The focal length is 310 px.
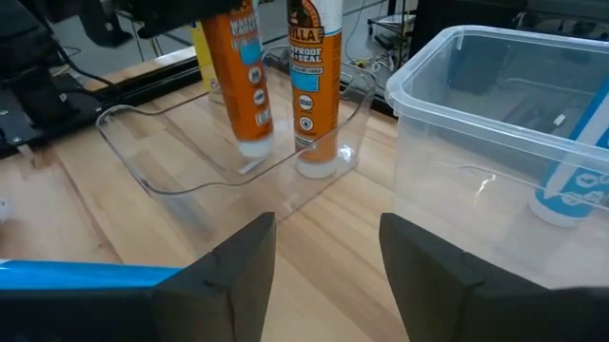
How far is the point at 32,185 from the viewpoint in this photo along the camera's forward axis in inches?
15.25

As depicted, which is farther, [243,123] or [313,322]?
[243,123]

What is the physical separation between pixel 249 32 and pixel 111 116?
0.350 m

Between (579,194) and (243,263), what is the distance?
20.8cm

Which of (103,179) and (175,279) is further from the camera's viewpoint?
(103,179)

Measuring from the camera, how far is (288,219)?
0.328 metres

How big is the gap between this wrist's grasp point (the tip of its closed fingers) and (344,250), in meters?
0.198

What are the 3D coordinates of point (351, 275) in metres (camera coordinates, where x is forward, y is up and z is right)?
(0.277, -0.092, 0.044)

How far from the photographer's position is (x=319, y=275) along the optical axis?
27.8 cm

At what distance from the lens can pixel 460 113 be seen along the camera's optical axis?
192mm

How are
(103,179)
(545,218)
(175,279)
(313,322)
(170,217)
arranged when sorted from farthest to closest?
(103,179) > (170,217) > (313,322) > (545,218) > (175,279)

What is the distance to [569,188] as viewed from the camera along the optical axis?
0.592ft

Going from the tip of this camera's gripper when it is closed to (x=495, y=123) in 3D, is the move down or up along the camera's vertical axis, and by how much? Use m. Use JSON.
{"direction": "up", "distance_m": 0.048}

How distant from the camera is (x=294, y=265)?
0.286 meters

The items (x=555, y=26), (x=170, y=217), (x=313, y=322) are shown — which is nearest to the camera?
(x=313, y=322)

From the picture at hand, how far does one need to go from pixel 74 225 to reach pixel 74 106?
0.246 meters

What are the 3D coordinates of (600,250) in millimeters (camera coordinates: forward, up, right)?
(196, -50, 192)

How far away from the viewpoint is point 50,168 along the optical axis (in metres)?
0.410

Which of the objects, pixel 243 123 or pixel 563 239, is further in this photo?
pixel 243 123

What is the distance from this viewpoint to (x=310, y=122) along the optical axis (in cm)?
31.7

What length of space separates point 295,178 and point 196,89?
357 mm

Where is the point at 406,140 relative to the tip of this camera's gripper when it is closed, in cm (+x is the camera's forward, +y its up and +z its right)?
(12.7, 4.4, 7.0)

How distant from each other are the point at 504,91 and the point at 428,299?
327 mm

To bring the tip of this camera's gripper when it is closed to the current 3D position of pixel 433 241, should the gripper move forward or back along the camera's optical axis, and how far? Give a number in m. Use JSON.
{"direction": "back", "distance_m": 0.029}

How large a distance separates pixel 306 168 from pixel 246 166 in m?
0.103

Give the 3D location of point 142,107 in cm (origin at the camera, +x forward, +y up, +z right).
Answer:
(52.4, 11.1, -27.3)

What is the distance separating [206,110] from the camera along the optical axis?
0.505 meters
